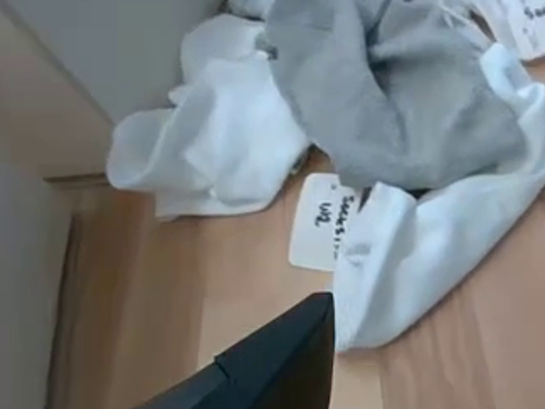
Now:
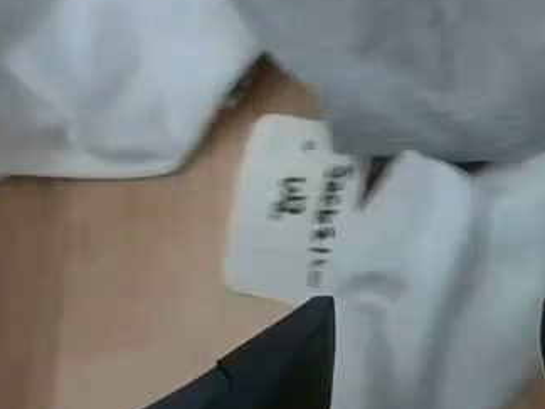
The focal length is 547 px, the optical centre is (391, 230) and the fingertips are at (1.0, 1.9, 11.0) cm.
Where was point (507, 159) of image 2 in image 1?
[434, 187]
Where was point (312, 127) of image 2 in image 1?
[334, 178]
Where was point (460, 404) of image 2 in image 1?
[402, 305]
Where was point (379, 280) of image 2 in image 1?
[361, 247]
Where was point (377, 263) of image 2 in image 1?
[361, 239]
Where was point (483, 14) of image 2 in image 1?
[421, 114]
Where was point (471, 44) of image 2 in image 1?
[414, 130]
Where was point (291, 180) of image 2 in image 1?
[324, 205]
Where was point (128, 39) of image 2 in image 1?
[243, 140]
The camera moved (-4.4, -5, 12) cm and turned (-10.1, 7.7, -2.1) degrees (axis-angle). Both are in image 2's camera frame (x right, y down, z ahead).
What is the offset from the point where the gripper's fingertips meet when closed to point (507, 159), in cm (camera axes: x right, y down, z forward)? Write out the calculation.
Same point in image 1: (434, 187)
Lens distortion: small
With the camera's turn undone = (434, 187) rotated by (10.1, -7.7, 2.1) degrees = (364, 88)
Disparity in x = 364 - 507 = -143 px
Pixels from centre = 364 - 391 = -27 px
Depth = (focal length * move right - pixels from centre * move ahead) / disparity = (547 * (-4.4) - (-27) * 12) / (-143) = (-2406.8 - (-324)) / (-143) = -2082.8 / (-143) = 14.6 cm
Right of the camera = (x - centre x) * depth / focal length = (507 - 391) * 14.6 / 547 = 3.1 cm
Down from the camera = (y - centre y) * depth / focal length = (159 - 230) * 14.6 / 547 = -1.9 cm
Offset = (right, down, depth) - fingertips = (3.1, -1.9, 14.6) - (1.0, 1.9, 11.0) = (2.1, -3.8, 3.6) cm
Between the fingers? no
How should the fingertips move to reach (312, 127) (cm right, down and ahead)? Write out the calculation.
Same point in image 1: (334, 178)
Lens distortion: small
With the camera's turn undone = (334, 178) rotated by (10.1, -7.7, 2.1) degrees = (259, 72)
Disparity in y = 72 - 127 = -55 px
Pixels from centre = 72 - 230 = -158 px
Depth = (focal length * move down - pixels from centre * move ahead) / disparity = (547 * (-5) - (-158) * 12) / (-55) = (-2735 - (-1896)) / (-55) = -839 / (-55) = 15.3 cm
Right of the camera = (x - centre x) * depth / focal length = (312 - 391) * 15.3 / 547 = -2.2 cm
Down from the camera = (y - centre y) * depth / focal length = (127 - 230) * 15.3 / 547 = -2.9 cm
Offset = (right, down, depth) - fingertips = (-2.2, -2.9, 15.3) - (1.0, 1.9, 11.0) = (-3.2, -4.8, 4.3) cm
Between the fingers? no
